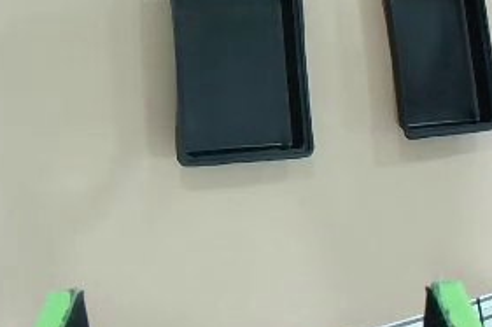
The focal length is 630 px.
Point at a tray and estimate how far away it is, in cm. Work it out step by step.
Pixel: (238, 20)
Endpoints: (177, 68), (305, 63)
Apparent size = sqrt((305 - 177)^2 + (68 - 63)^2) = 128 px
True size ≈ 13.0 cm
Depth = focal length * true size / apparent size = 630 * 13.0 / 128 = 64.0 cm
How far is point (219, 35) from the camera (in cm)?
64.0
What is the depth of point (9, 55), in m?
0.57
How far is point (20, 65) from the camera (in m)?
0.58
